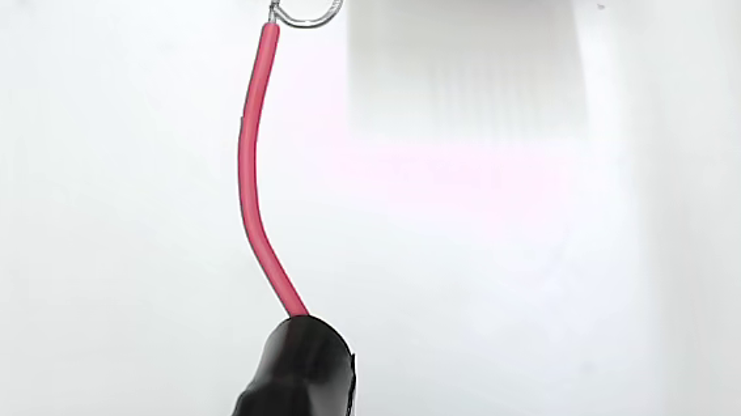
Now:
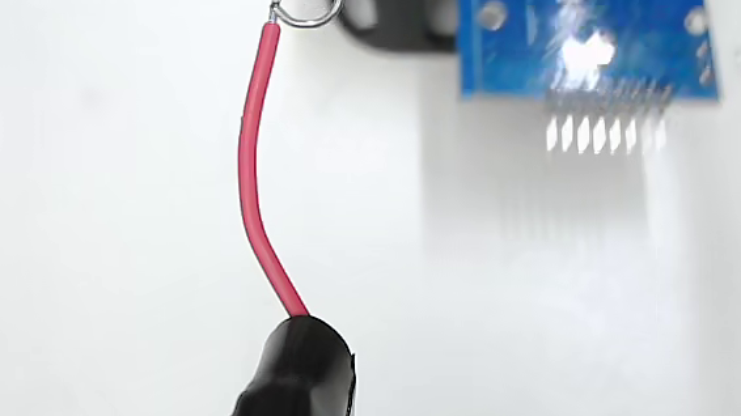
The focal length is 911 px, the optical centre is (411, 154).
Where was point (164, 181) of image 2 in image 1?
[90, 68]
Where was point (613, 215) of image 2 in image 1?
[556, 81]
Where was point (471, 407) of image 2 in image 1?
[416, 278]
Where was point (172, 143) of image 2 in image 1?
[99, 32]
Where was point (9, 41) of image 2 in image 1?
out of view
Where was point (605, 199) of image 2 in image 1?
[546, 66]
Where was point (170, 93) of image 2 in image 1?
out of view
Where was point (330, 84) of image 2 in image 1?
out of view
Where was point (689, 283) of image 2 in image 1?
[643, 146]
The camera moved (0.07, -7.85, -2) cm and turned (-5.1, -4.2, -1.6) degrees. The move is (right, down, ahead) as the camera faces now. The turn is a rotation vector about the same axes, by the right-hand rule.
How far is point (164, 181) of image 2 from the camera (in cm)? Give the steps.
Same point in image 1: (90, 68)
Lens distortion: too large to triangulate
Estimated depth ≈ 35.9 cm
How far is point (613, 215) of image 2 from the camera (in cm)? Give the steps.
Same point in image 1: (556, 81)
Lens distortion: small
With the camera's turn undone = (556, 81) rotated by (5.1, 4.2, 1.6) degrees = (631, 2)
Shift in y = 2 - 215 = -213 px
Pixels from centre = 2 - 154 = -152 px
Depth = (focal length × move down - pixels from centre × move ahead) / shift = (911 × (-7.85) - (-152) × (-2)) / (-213) = (-7151.35 - 304) / (-213) = -7455.35 / (-213) = 35.0 cm
